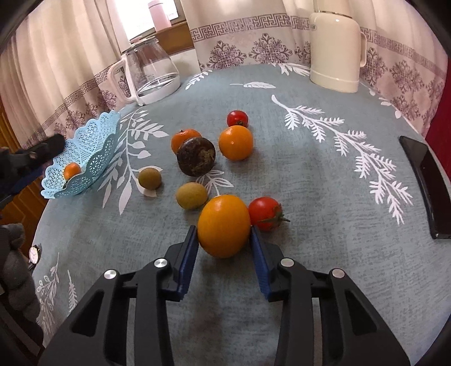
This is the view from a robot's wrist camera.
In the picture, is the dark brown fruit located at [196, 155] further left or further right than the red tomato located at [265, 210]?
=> left
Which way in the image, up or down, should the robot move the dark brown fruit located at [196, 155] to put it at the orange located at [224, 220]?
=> down
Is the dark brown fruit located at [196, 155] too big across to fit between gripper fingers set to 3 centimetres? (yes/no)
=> yes
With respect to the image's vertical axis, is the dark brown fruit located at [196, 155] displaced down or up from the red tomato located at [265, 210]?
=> up
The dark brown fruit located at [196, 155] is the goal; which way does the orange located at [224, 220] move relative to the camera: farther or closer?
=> farther
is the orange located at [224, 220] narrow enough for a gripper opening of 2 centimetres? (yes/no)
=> no
